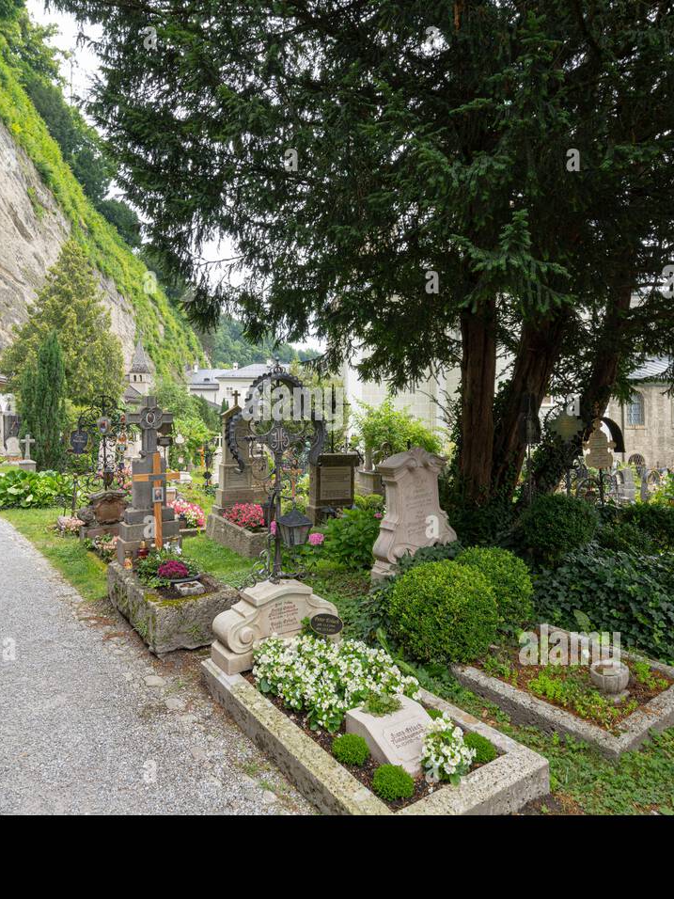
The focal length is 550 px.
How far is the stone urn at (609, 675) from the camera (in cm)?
421.5
